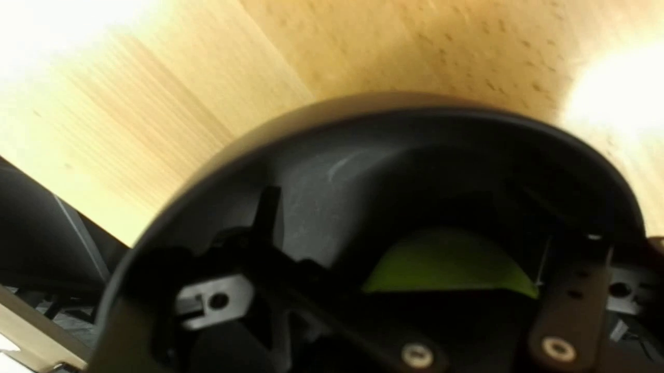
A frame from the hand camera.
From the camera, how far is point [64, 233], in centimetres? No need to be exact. I'd estimate 101 centimetres.
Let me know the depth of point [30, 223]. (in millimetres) Roughly 1004 millimetres from the viewpoint.
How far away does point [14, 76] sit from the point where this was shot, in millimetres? It's about 170 millimetres away.
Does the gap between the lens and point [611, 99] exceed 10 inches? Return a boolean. false
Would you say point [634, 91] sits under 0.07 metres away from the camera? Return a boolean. false
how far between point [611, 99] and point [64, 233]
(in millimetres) The distance is about 1204 millimetres.
